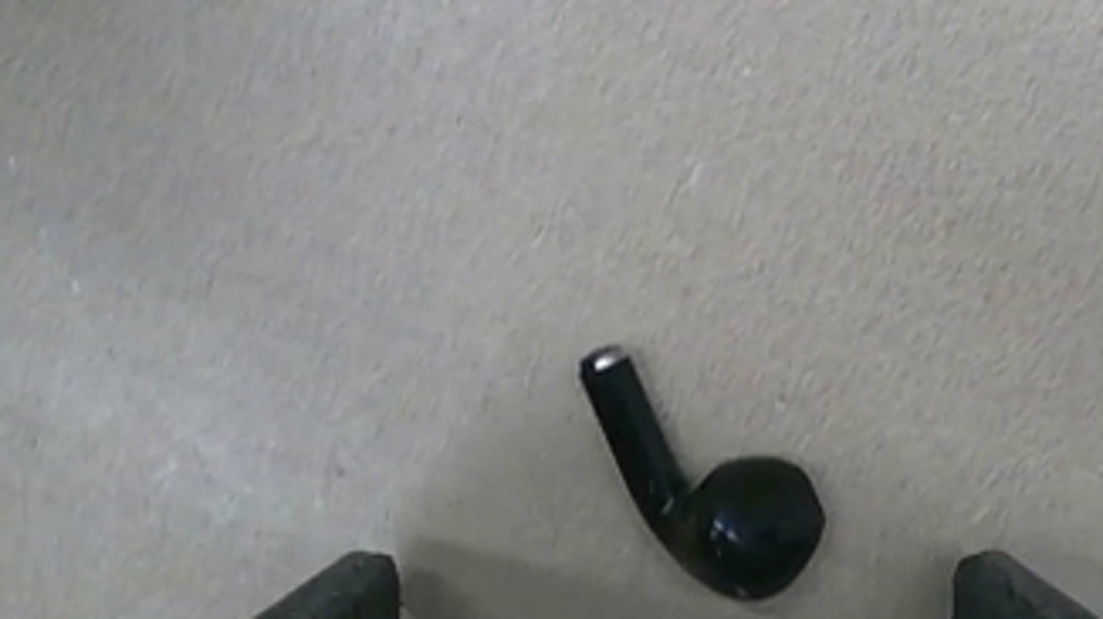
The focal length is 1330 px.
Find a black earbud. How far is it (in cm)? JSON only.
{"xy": [742, 529], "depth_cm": 14.5}
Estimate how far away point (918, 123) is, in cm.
14.1
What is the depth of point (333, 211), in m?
0.15
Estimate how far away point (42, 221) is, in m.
0.15
